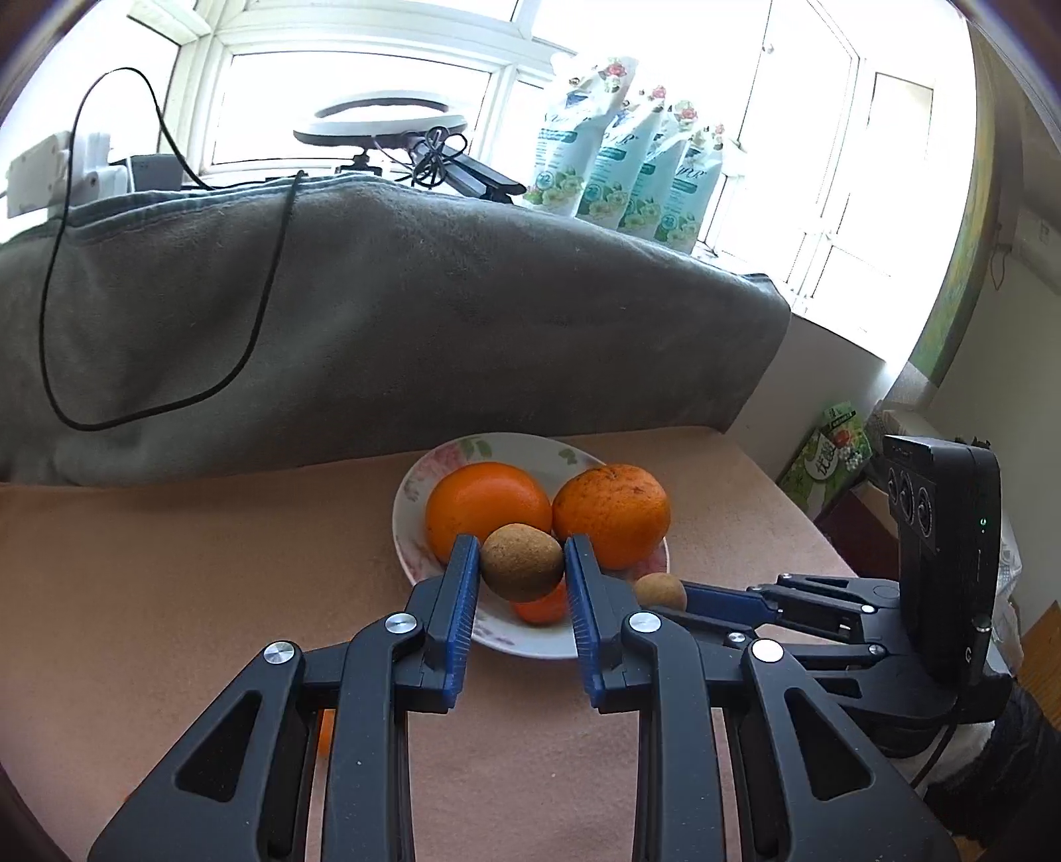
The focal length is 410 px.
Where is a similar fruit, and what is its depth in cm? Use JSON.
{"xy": [617, 504], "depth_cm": 22.3}
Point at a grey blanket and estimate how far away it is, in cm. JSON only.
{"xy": [422, 318], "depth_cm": 21.8}
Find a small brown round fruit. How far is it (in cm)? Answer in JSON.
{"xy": [521, 561], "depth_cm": 10.8}
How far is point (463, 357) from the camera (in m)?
0.251
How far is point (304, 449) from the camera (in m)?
0.237
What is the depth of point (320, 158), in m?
0.670
